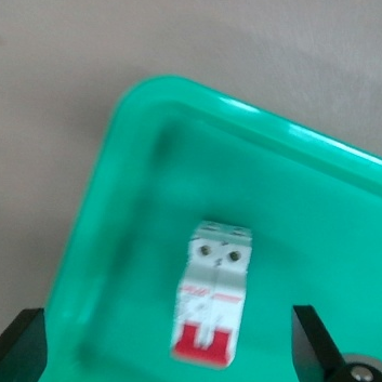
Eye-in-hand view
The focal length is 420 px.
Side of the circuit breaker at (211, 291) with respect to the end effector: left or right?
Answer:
right
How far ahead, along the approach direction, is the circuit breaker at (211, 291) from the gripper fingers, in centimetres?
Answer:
6.1
